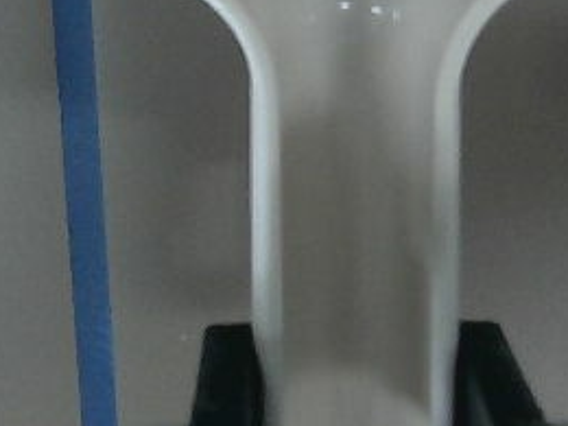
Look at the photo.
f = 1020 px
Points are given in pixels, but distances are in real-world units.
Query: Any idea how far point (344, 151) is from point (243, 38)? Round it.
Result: Straight line: 1 in.
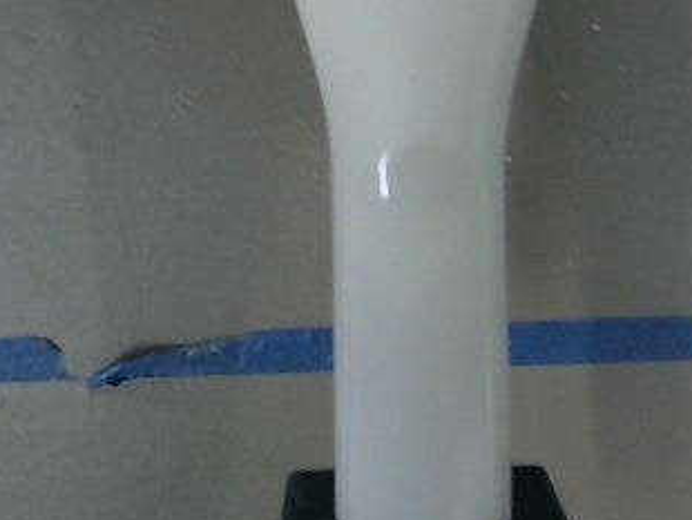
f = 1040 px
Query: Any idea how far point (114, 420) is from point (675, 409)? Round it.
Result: Straight line: 4 in.
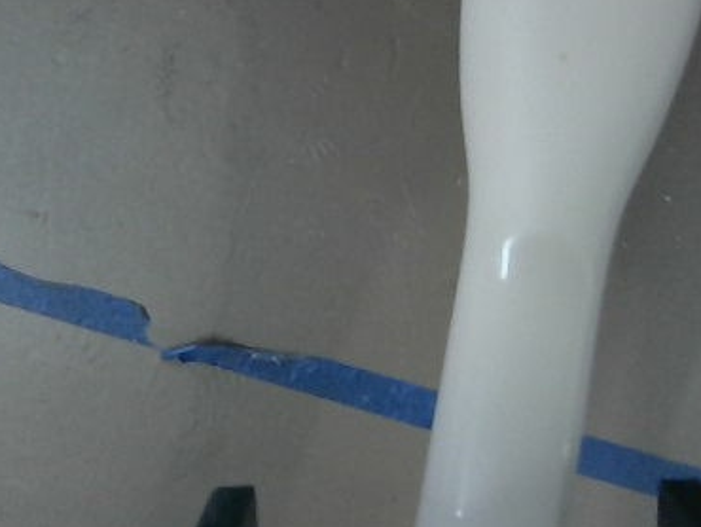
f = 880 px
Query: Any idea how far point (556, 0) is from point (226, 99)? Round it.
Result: Straight line: 3 in.
